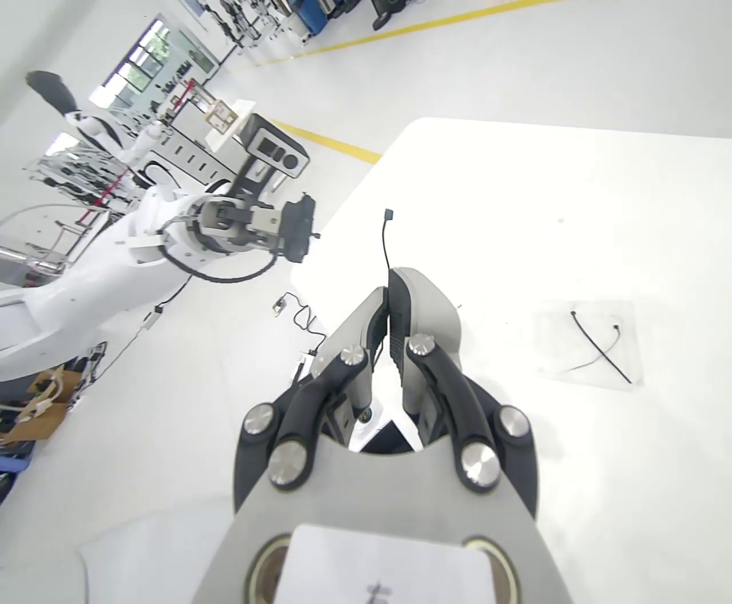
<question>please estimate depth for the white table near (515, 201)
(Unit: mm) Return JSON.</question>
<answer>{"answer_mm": 458}</answer>
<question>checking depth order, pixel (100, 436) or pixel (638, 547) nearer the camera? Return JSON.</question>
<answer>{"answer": "pixel (638, 547)"}</answer>
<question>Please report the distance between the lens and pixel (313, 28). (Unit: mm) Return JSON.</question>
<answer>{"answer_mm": 4082}</answer>
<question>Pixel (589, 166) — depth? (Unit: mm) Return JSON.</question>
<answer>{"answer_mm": 412}</answer>
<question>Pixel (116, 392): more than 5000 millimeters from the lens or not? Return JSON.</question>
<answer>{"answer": false}</answer>
